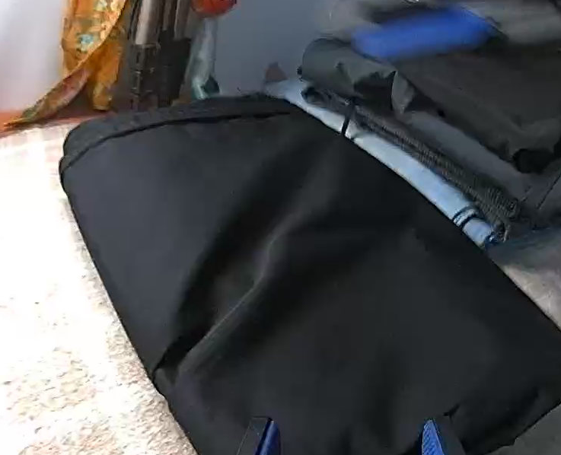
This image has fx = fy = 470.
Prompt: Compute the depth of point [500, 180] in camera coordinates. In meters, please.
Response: 0.262m

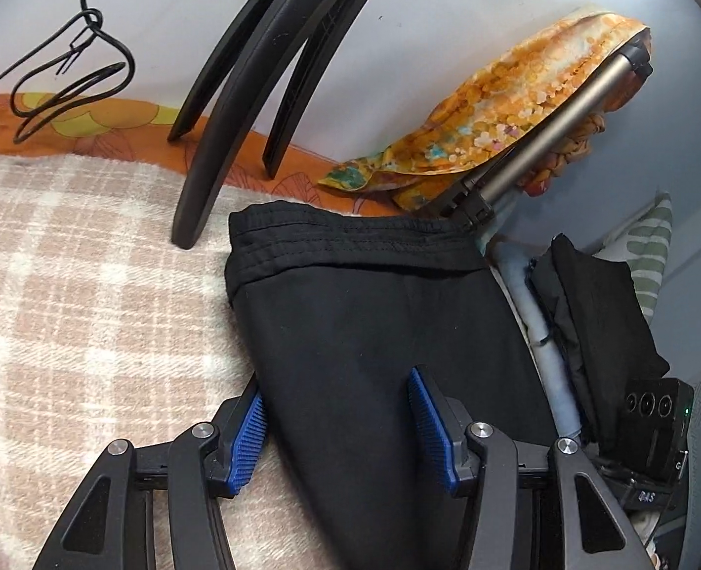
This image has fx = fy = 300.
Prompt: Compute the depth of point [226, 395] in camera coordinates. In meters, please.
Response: 0.103m

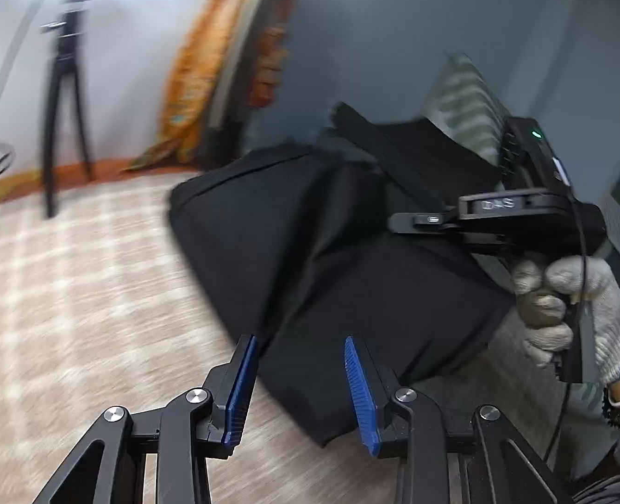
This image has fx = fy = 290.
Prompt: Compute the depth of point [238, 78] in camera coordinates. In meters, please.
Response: 0.269m

